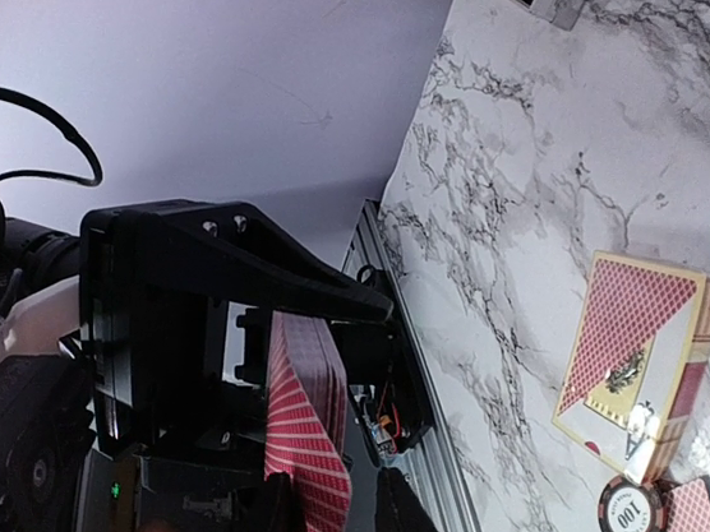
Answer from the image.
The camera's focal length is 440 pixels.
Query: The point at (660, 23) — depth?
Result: Looks like 16.3 cm.
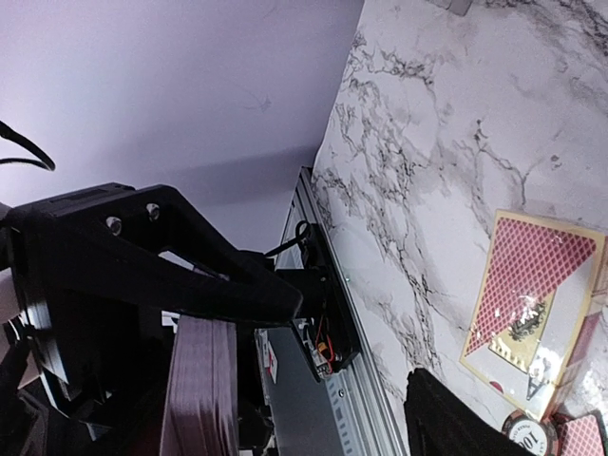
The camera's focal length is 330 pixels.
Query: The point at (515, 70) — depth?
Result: Looks like 14.8 cm.
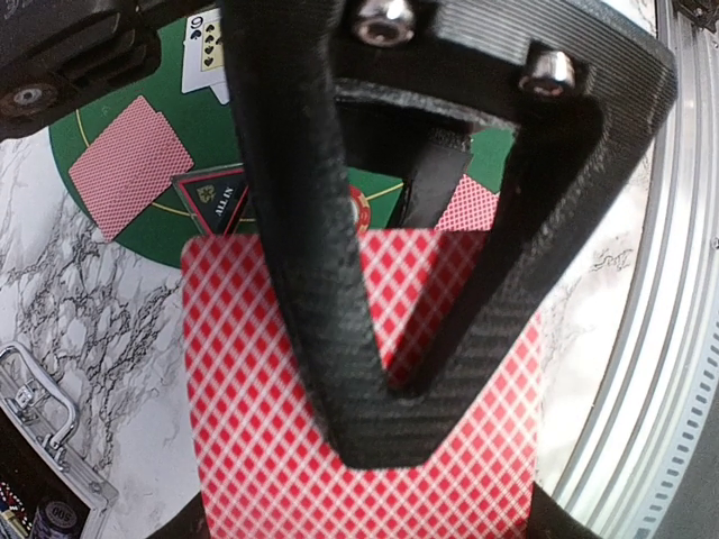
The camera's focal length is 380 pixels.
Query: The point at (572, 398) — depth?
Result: Looks like 22.2 cm.
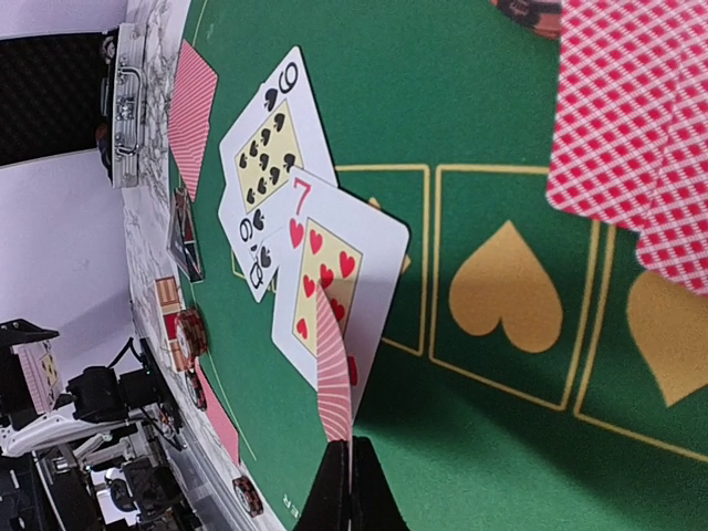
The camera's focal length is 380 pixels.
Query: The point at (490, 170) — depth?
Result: Looks like 8.3 cm.
